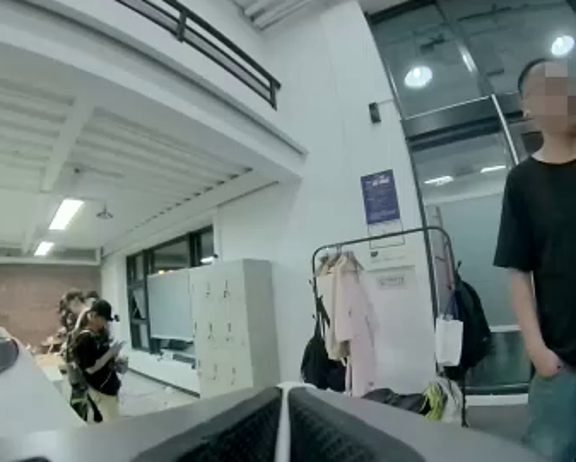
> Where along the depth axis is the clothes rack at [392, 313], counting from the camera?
about 2.09 meters
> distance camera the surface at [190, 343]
about 3.87 meters
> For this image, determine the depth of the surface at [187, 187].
about 3.25 meters
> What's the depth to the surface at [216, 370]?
about 2.50 meters
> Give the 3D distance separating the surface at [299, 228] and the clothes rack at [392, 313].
about 1.23 meters
